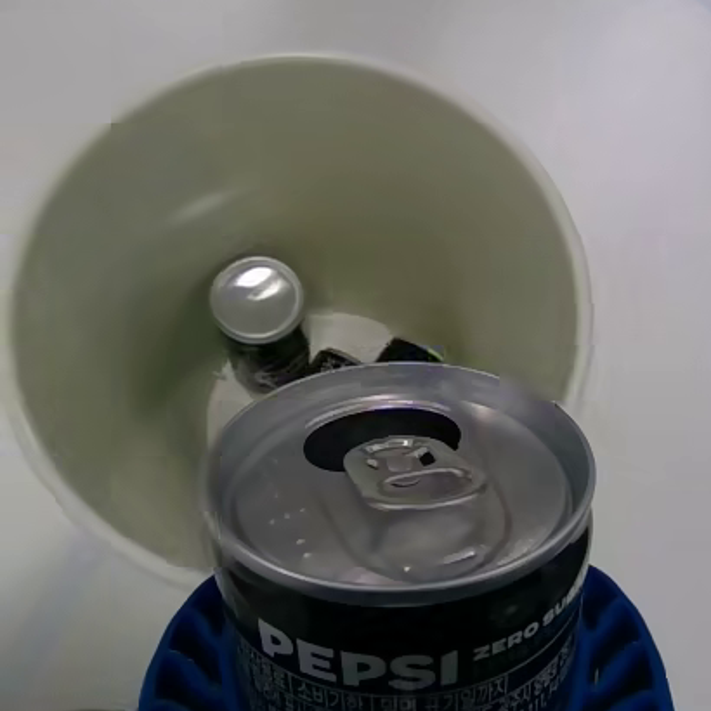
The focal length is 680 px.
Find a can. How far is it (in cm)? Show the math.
Pixel: (259, 313)
Edges: (226, 336), (302, 306)
Span in the image = √((302 - 226)² + (336 - 306)²) = 82 px
Actual span ≈ 4.3 cm
Distance from the camera = focal length × actual span / span in the image = 680 × 4.3 / 82 = 35.7 cm
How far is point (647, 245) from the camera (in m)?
0.516
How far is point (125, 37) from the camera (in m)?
0.524
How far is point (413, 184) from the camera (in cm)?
31.4
